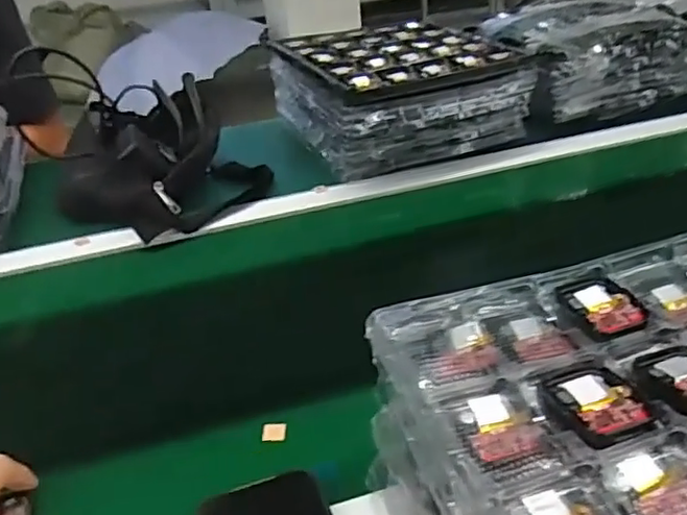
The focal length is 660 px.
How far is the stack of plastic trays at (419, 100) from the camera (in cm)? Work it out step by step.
Edge pixels: (279, 114), (538, 79)
Real span ≈ 36.9 cm
Span in the image = √((538 - 279)² + (114 - 79)²) = 261 px
Depth = focal length × real span / span in the image = 660 × 36.9 / 261 = 93.3 cm
